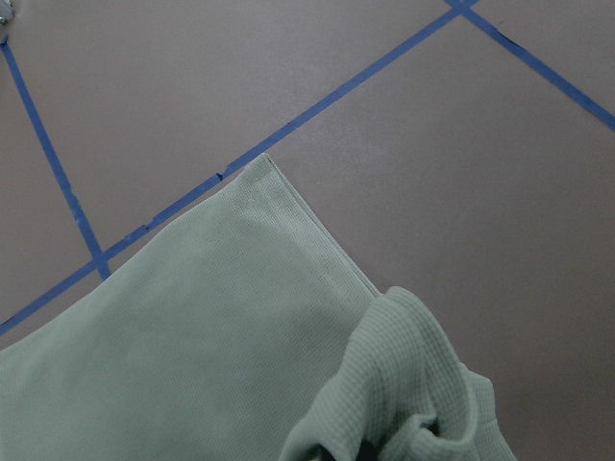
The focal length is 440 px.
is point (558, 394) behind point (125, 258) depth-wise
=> Nope.
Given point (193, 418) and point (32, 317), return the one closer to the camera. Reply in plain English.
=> In the depth comparison of point (193, 418) and point (32, 317), the closer one is point (193, 418).
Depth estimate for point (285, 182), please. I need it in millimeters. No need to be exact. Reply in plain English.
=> The distance between the camera and point (285, 182) comes out to 353mm.
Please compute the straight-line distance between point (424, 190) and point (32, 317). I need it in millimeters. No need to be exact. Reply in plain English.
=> Taking depth into account, point (424, 190) and point (32, 317) are 326mm apart.
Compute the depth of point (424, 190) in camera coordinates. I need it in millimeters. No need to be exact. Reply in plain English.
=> From where the picture was taken, point (424, 190) is about 328mm away.
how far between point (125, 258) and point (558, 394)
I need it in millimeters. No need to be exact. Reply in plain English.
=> The estimated distance from point (558, 394) to point (125, 258) is 321mm.
